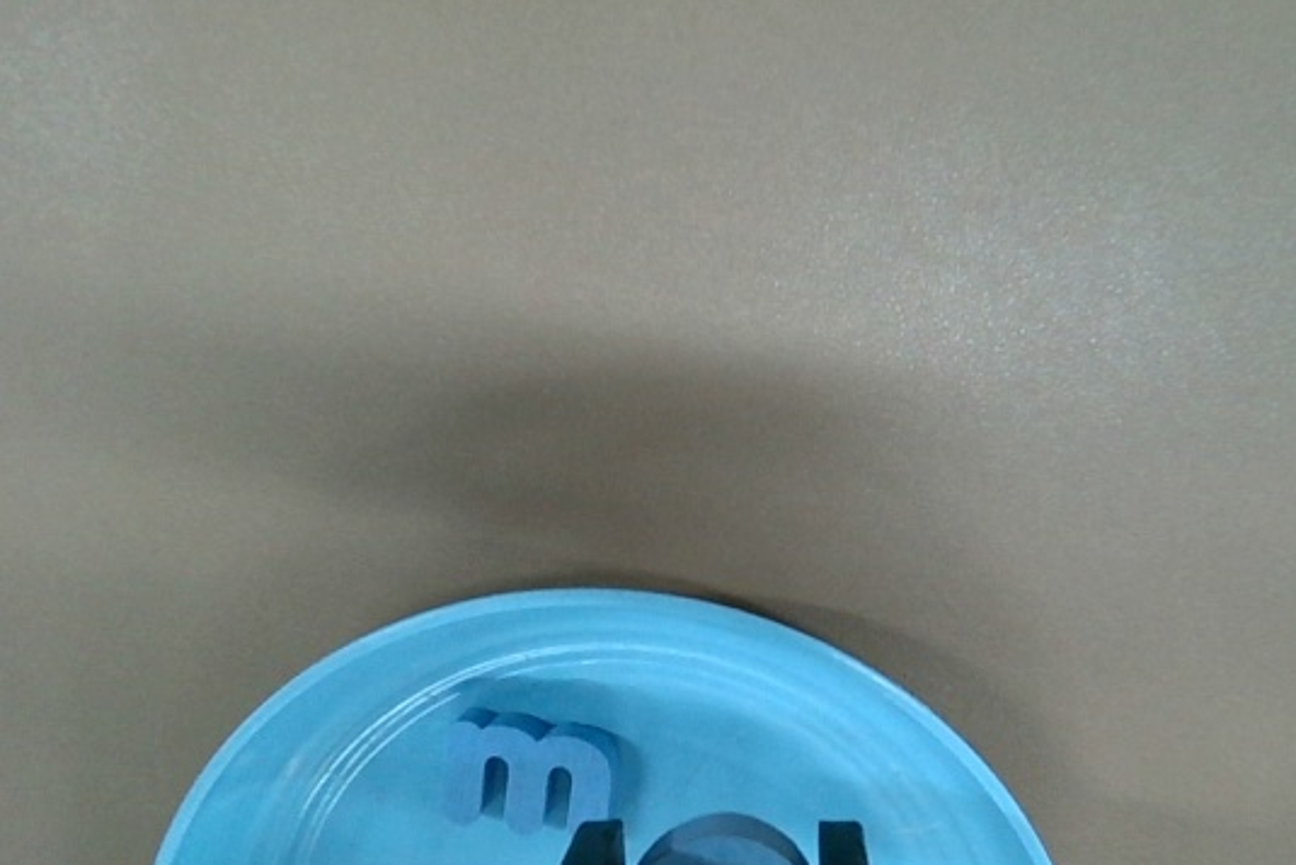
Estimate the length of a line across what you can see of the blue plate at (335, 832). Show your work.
Actual size: about 16.1 cm
Edges: (165, 839), (980, 761)
Apparent size = sqrt((980 - 165)^2 + (839 - 761)^2) = 819 px
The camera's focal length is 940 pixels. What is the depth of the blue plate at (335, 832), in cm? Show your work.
Depth = focal length * actual size / apparent size = 940 * 16.1 / 819 = 18.5 cm
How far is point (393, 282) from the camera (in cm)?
18.8
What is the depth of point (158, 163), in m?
0.185
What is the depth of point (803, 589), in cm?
19.7
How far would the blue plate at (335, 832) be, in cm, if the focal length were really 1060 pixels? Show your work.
Depth = focal length * actual size / apparent size = 1060 * 16.1 / 819 = 20.8 cm
